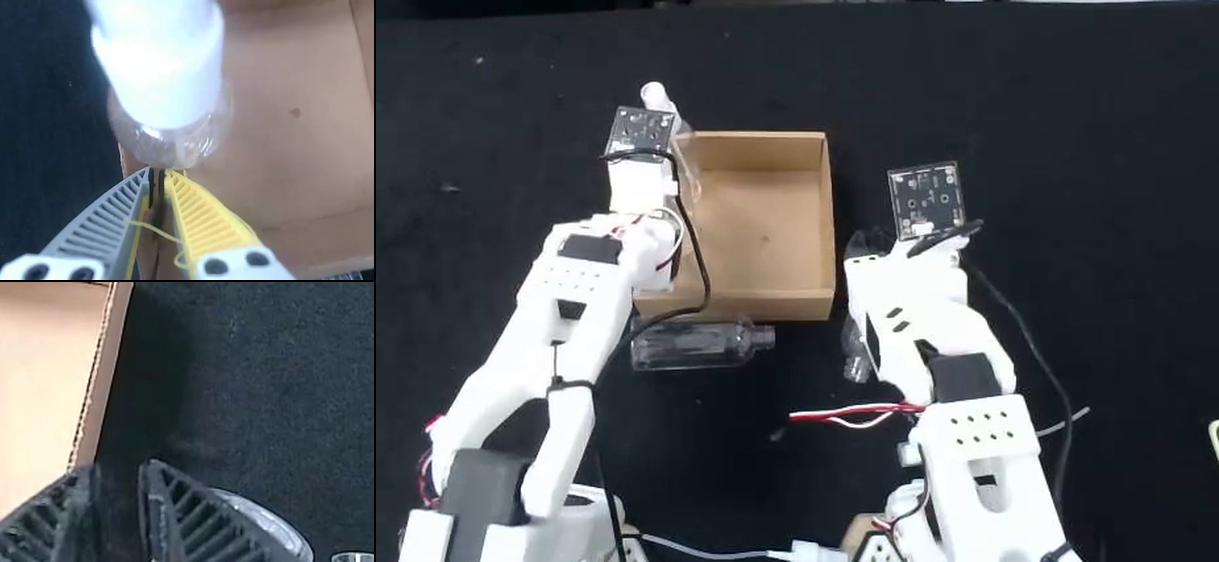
Input: The spot at (37, 296) or the spot at (87, 448): which one is nearer the camera?
Output: the spot at (87, 448)
Input: What is the distance between the camera and the spot at (139, 438) (mm)?
Output: approximately 229 millimeters
Input: Find the distance between the spot at (296, 311) and the spot at (315, 458). In mm, please.
Output: approximately 62 millimeters
Input: Between the spot at (37, 296) and the spot at (87, 448), what's the distance (mm)?
Output: approximately 78 millimeters
Input: Find the distance between the spot at (29, 467) and the camera. In mm, please.
Output: approximately 220 millimeters
Input: Tell me if the spot at (296, 311) is nearer to the camera than 150 millimeters. Answer yes or no.
Output: no
